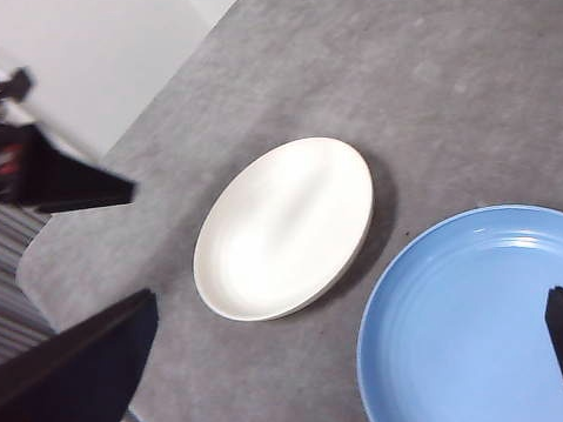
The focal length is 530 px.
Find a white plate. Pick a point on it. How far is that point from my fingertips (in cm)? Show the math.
Where the fingertips would meet: at (355, 305), depth ~ 12.3 cm
White plate: at (283, 232), depth ~ 52.1 cm
Ahead = object depth - fingertip depth = 52.1 - 12.3 = 39.8 cm
Right of the fingertips ~ -6.8 cm
Down from the fingertips ~ 2.4 cm
Distance = sqrt(ahead**2 + right**2 + down**2) = sqrt(39.8**2 + (-6.8)**2 + 2.4**2) = 40.4 cm
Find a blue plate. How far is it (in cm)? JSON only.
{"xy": [461, 380], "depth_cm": 35.9}
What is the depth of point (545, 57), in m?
0.496
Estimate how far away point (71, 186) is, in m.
0.384
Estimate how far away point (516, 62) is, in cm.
50.9
